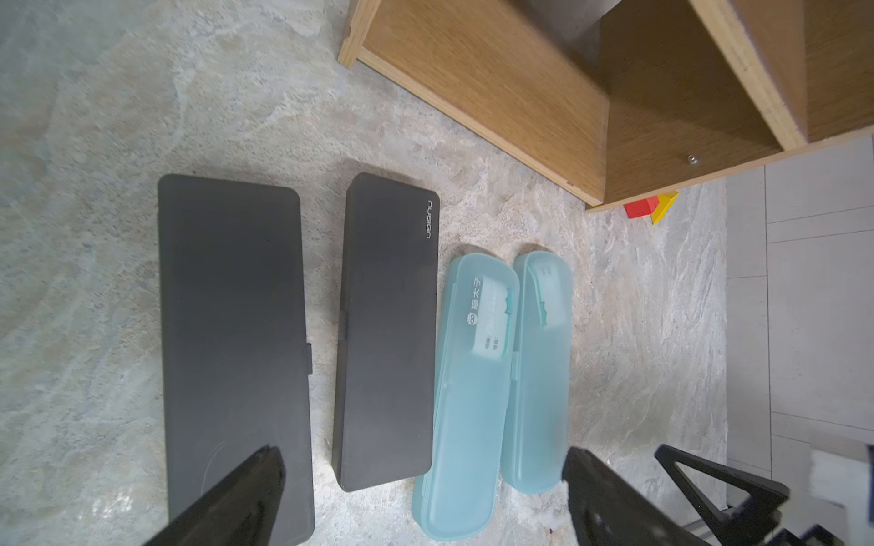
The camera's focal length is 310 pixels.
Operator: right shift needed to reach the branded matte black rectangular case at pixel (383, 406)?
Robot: No.
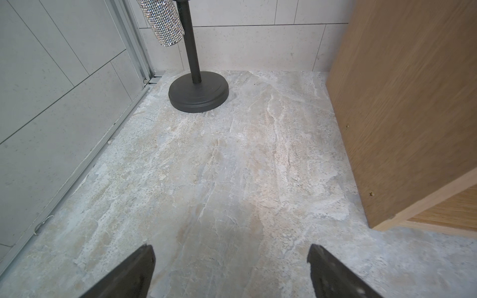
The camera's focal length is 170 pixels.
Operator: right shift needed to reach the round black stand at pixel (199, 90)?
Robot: No.
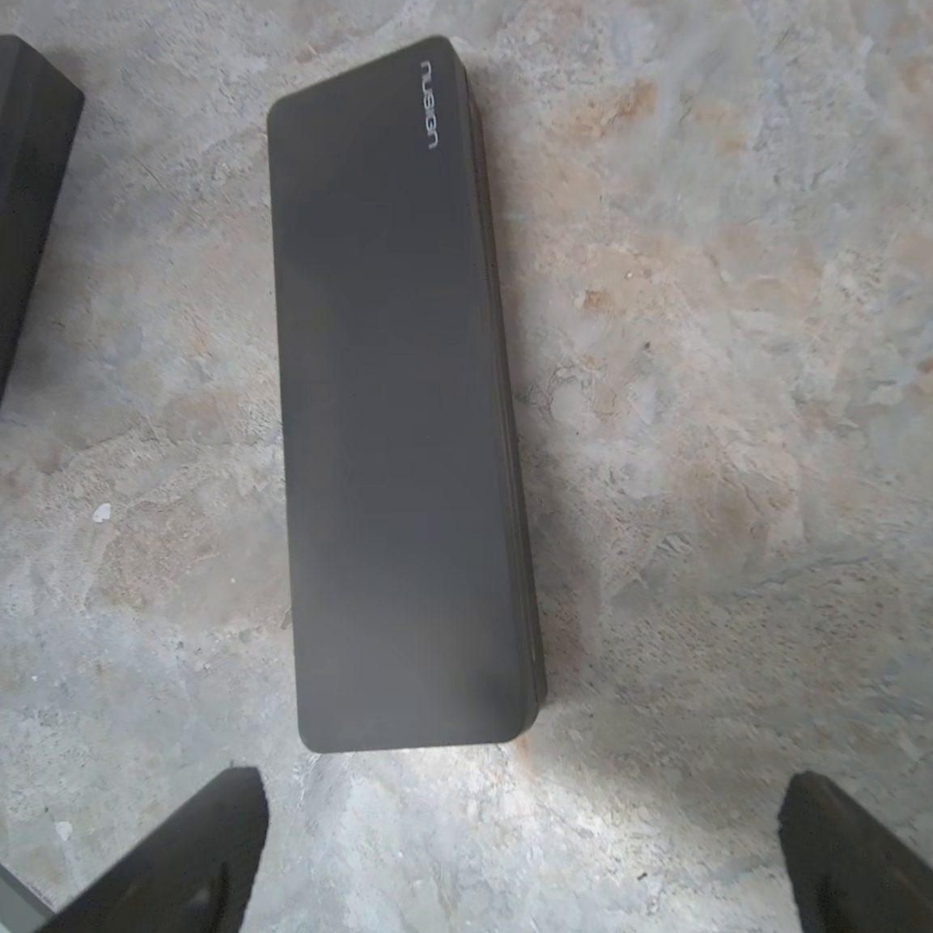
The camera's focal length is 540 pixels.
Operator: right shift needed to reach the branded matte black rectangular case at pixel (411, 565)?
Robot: No.
